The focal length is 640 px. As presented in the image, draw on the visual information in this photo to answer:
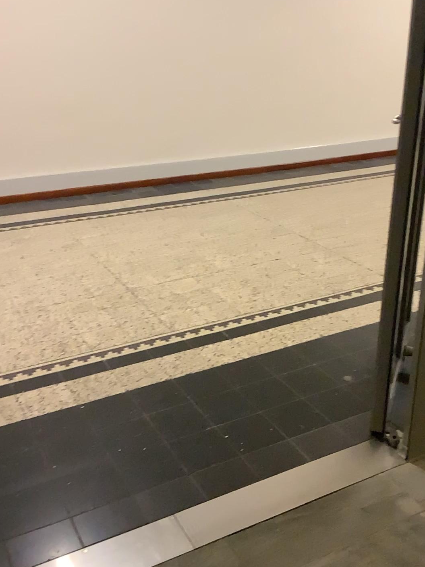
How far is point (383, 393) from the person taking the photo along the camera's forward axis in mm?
2290

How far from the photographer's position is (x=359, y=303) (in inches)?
137

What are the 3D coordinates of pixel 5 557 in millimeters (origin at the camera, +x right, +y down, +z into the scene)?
(-586, 777, 1851)

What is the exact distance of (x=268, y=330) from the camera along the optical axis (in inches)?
125

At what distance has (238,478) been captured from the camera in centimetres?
214

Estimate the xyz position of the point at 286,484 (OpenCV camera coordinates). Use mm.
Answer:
(245, 663, 2107)

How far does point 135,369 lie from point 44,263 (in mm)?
1485

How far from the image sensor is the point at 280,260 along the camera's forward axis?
4028 millimetres

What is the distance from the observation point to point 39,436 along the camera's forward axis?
239cm

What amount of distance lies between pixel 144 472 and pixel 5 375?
94 centimetres

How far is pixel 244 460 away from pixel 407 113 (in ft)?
4.51

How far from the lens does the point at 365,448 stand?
89.7 inches

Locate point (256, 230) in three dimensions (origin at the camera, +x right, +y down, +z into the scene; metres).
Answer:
(0.31, -0.38, 4.56)

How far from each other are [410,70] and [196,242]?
7.58ft

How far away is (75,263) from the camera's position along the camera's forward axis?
404cm

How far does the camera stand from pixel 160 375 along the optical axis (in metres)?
2.79

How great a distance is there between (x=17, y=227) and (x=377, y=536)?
3.61 meters

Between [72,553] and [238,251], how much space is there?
2591 mm
